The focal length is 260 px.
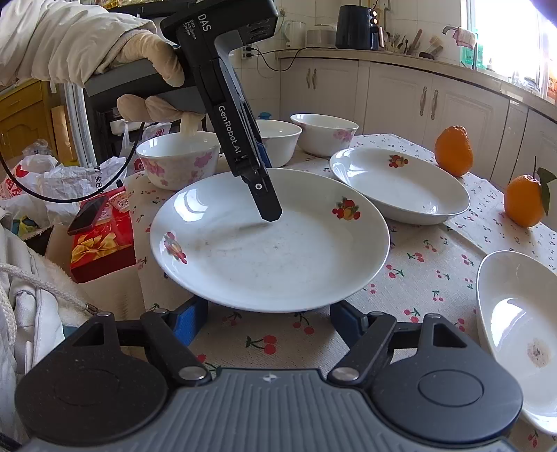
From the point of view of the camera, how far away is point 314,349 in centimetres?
14.1

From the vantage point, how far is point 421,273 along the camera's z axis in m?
0.19

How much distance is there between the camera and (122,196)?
601mm

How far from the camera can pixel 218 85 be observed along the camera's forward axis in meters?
0.14

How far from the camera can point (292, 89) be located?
166.3 centimetres

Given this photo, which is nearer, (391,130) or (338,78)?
(391,130)

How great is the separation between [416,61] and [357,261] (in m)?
1.17

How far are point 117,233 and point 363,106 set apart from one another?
4.313ft

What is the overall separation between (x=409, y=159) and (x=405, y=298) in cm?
25.4

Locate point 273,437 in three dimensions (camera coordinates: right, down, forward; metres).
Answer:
(0.001, 0.037, 0.038)

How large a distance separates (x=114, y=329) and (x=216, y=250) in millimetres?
108

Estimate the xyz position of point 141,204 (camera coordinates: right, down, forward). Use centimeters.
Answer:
(-14.5, -3.9, 26.8)

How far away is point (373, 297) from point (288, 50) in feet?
6.15

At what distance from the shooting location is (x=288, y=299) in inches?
5.93

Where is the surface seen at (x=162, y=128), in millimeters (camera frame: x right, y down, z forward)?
(-505, -524, 1076)

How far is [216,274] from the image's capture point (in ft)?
0.53

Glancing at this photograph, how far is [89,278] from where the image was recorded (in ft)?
1.29

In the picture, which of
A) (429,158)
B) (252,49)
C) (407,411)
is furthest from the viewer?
(252,49)

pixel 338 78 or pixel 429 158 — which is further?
pixel 338 78

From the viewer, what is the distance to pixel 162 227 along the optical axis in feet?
0.53

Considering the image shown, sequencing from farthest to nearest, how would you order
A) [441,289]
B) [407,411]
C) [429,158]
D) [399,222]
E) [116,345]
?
[429,158]
[399,222]
[441,289]
[116,345]
[407,411]

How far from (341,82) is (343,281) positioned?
1.50 meters

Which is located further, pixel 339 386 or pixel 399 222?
pixel 399 222
